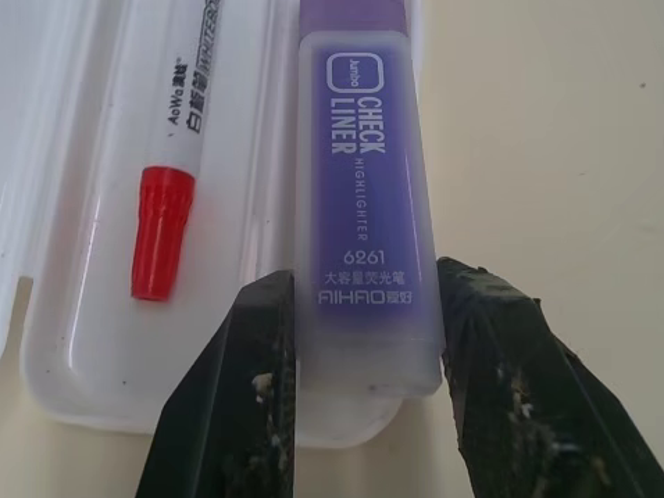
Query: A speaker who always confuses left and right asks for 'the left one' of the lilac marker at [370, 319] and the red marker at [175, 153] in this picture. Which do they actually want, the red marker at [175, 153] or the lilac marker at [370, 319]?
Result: the lilac marker
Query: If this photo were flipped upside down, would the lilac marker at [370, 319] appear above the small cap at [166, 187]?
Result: yes
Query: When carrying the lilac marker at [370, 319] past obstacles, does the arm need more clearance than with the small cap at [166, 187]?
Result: yes
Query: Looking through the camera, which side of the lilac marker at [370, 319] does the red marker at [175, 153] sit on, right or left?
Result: left
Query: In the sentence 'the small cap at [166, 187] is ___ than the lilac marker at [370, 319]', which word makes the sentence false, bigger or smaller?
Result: bigger
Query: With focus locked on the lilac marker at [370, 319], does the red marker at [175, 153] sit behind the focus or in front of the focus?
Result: behind the focus
